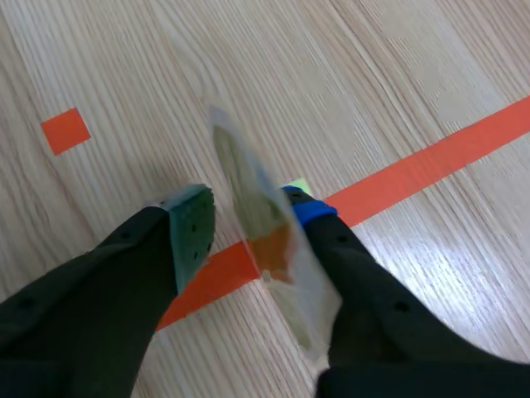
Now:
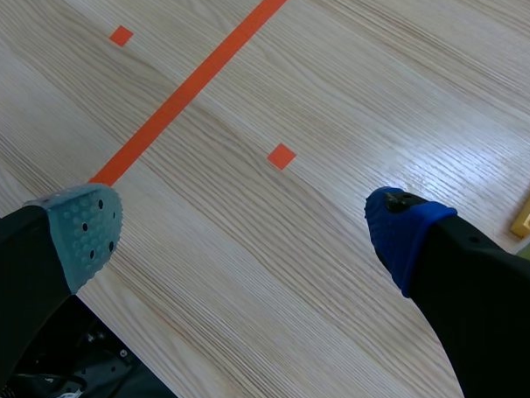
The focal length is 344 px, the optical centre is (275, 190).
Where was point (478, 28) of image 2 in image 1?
out of view
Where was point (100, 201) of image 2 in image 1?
on the gripper
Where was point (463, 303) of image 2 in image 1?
on the gripper
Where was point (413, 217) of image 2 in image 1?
on the gripper
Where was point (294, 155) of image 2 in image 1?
out of view
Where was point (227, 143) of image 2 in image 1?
out of view
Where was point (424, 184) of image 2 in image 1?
out of view
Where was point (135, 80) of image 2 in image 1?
[45, 242]
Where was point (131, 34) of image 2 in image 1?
[85, 138]
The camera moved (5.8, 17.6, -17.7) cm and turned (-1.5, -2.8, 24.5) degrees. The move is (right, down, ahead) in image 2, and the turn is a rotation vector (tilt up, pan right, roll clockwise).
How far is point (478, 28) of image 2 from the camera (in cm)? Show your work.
Match in image 1: out of view, so can't triangulate
Depth by eye ≈ 34.4 cm
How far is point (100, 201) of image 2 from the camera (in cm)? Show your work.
Match in image 1: it moves with the camera, so can't triangulate
Depth by eye ≈ 10.9 cm
